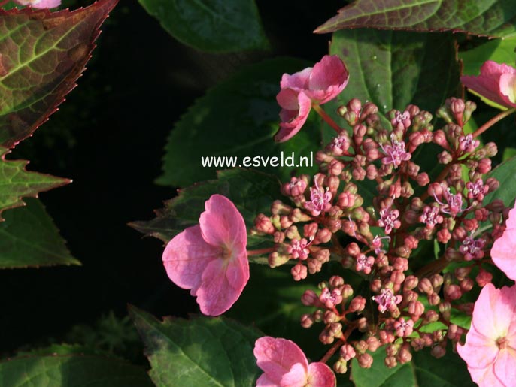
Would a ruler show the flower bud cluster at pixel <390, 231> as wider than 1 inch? yes
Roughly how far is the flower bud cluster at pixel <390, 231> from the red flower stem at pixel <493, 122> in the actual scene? In the real scene, the flower bud cluster at pixel <390, 231> and the red flower stem at pixel <493, 122> are separated by 1.4 inches, point to point.
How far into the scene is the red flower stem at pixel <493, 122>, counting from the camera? The camera sees the red flower stem at pixel <493, 122> at a depth of 9.5 inches.
